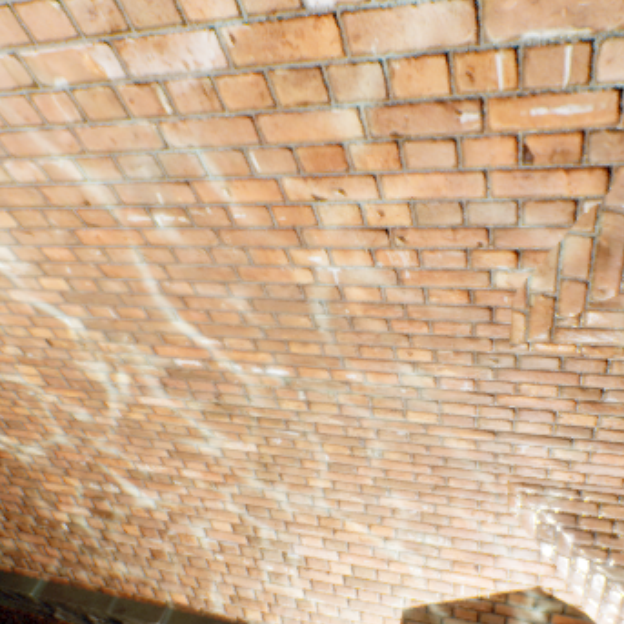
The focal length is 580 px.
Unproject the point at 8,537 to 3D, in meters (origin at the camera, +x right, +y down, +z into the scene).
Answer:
(-2.45, 1.85, 4.73)

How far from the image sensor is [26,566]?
16.0 feet

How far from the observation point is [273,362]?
2.57 meters

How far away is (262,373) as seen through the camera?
2.65 meters

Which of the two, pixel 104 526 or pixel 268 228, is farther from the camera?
pixel 104 526

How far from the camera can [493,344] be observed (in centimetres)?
208

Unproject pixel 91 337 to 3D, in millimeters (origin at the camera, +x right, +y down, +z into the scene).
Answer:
(-1030, 146, 2893)

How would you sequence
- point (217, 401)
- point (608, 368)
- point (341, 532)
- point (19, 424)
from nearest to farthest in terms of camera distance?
point (608, 368) → point (217, 401) → point (341, 532) → point (19, 424)

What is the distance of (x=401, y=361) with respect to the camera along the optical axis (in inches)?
90.4

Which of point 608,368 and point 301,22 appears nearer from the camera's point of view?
point 301,22

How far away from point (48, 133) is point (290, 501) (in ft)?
7.04

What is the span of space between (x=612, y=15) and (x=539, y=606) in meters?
2.86

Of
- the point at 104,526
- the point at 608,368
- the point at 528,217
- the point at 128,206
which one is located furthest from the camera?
the point at 104,526

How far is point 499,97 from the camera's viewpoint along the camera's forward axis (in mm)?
1457

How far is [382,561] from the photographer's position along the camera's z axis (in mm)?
3219

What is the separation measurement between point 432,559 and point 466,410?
1.21 m

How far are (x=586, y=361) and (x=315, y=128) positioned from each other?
120cm

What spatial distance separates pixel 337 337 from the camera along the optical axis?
7.65 ft

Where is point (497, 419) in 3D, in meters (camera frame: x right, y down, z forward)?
(0.78, 0.45, 2.32)

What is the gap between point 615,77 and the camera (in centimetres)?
134

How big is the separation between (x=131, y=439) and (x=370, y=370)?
1726mm

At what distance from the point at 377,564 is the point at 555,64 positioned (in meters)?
2.79

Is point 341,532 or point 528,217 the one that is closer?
point 528,217
